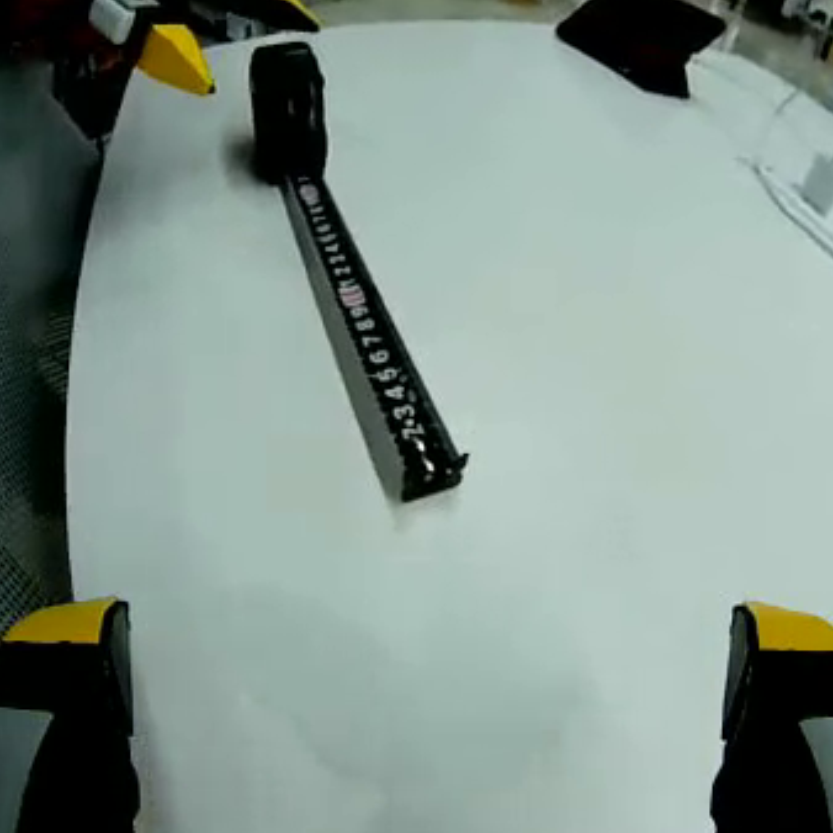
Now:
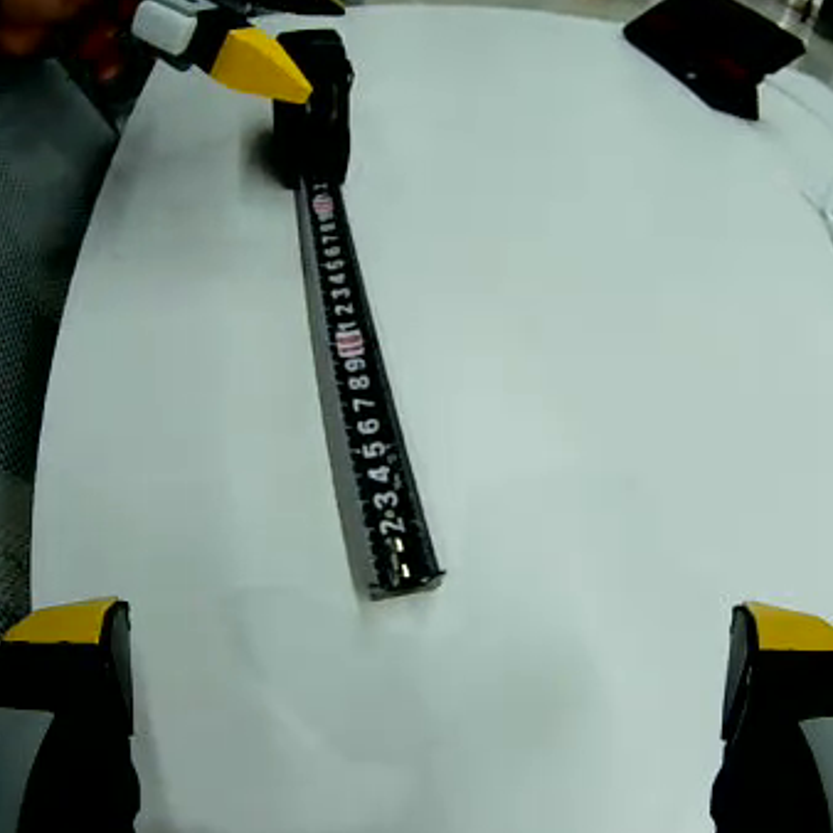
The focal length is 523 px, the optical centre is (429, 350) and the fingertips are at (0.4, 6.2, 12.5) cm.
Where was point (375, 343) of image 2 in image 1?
[377, 296]
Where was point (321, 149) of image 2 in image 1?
[302, 149]
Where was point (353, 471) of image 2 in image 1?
[377, 411]
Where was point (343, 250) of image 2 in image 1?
[334, 226]
